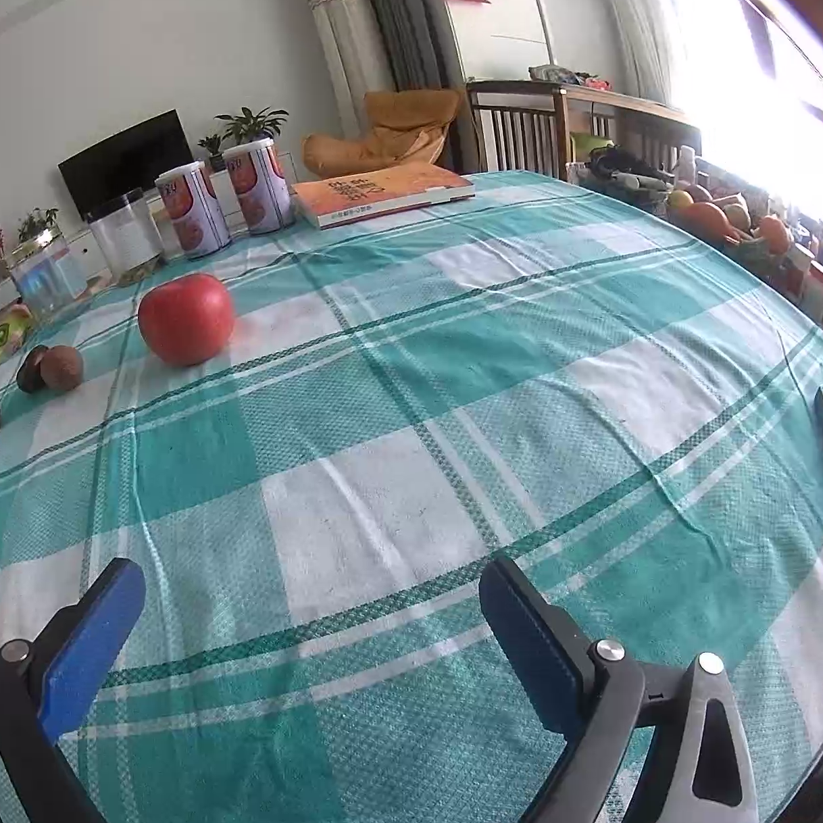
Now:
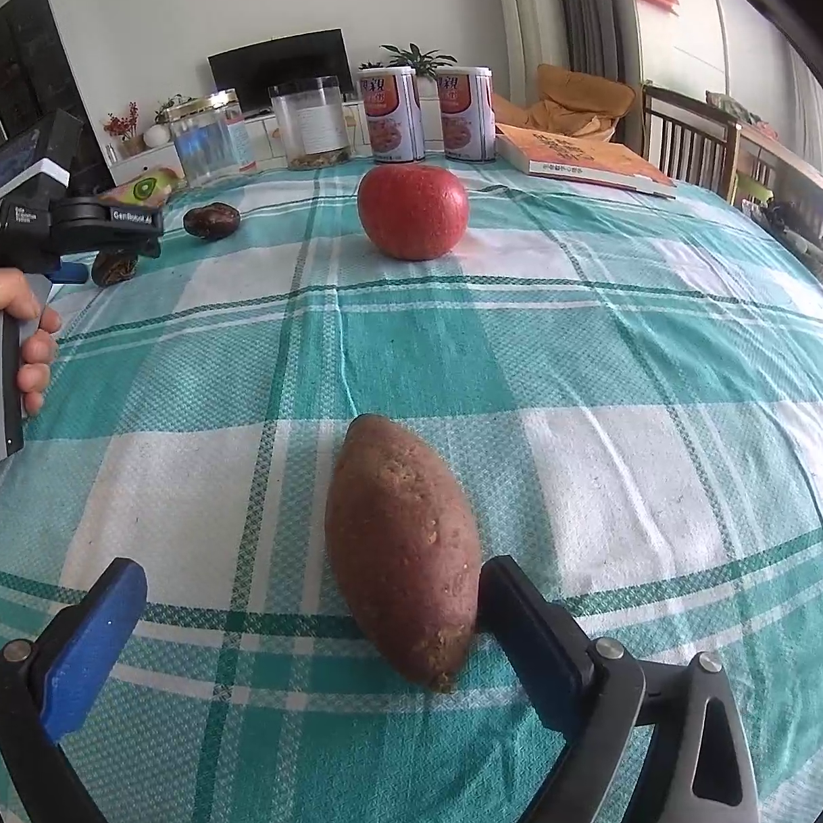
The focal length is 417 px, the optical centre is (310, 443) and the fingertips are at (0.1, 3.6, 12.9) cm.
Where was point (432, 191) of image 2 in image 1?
[188, 303]
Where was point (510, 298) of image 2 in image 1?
[270, 375]
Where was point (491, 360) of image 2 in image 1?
[245, 441]
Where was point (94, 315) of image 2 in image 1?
out of view
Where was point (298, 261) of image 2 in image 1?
[111, 389]
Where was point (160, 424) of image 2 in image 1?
[25, 555]
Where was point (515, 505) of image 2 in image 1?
[252, 559]
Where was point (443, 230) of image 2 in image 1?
[206, 333]
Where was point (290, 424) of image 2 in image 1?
[100, 537]
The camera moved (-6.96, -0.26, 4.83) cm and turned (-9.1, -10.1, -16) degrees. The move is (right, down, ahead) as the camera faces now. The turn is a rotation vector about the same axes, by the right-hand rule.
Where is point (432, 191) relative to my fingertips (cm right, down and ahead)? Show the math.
In image 1: (188, 303)
Lens distortion: too large to triangulate
Depth ~ 19.2 cm
Right of the camera ~ 6.7 cm
Down from the camera ~ -13.9 cm
From the fingertips = (right, down, depth) - fingertips = (6.7, -13.9, 19.2) - (0.1, 3.6, 12.9) = (6.6, -17.5, 6.3) cm
Between the fingers? no
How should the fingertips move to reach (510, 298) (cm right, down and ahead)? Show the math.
In image 1: (270, 375)
Lens distortion: too large to triangulate
Depth ~ 19.3 cm
Right of the camera ~ 10.6 cm
Down from the camera ~ -7.7 cm
From the fingertips = (right, down, depth) - fingertips = (10.6, -7.7, 19.3) - (0.1, 3.6, 12.9) = (10.5, -11.3, 6.4) cm
Between the fingers? no
